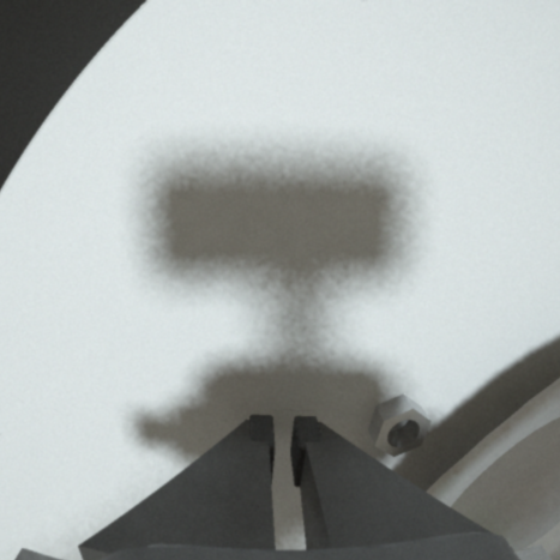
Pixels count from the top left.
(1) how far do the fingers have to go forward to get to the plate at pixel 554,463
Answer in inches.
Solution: 0.3 in
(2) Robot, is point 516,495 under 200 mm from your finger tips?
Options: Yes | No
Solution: Yes
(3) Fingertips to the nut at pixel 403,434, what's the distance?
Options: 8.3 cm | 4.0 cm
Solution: 4.0 cm
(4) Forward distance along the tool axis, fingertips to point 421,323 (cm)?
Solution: 0.5 cm
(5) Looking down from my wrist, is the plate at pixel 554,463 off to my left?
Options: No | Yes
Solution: No
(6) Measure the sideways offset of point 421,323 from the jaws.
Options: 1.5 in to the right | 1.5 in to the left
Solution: 1.5 in to the right
